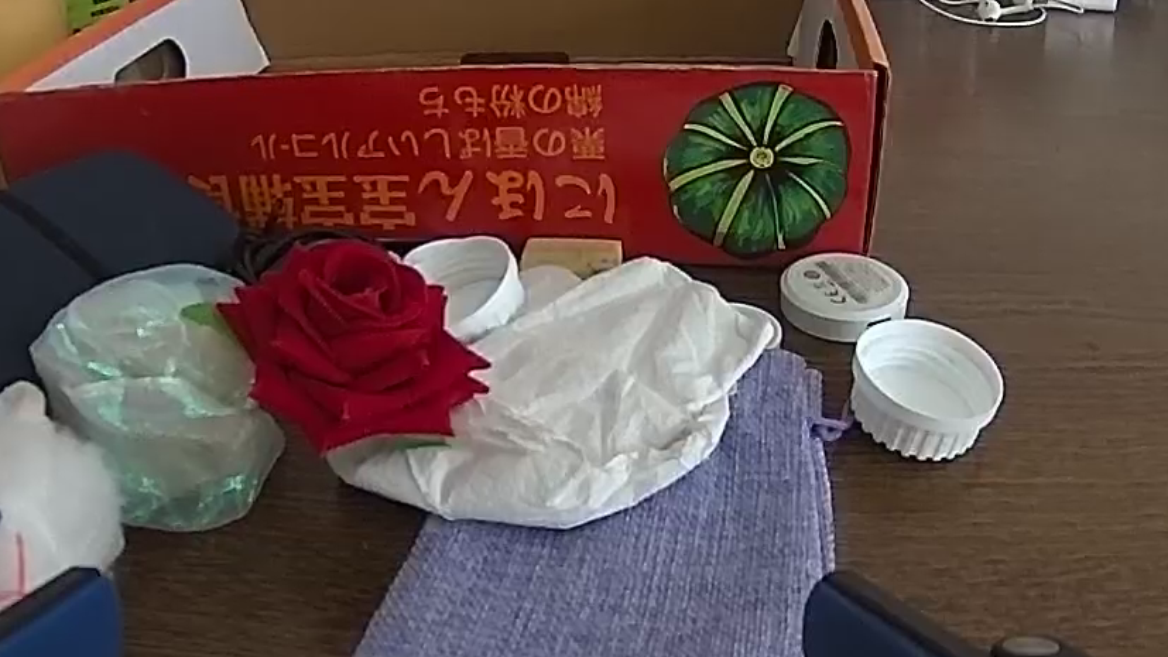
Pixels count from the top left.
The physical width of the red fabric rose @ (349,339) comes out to 4.9 centimeters.
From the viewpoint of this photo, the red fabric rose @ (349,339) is 23.5 centimeters away.
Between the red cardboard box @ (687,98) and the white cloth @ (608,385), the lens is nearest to the white cloth.
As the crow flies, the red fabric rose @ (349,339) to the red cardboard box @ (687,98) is 14.2 centimeters.
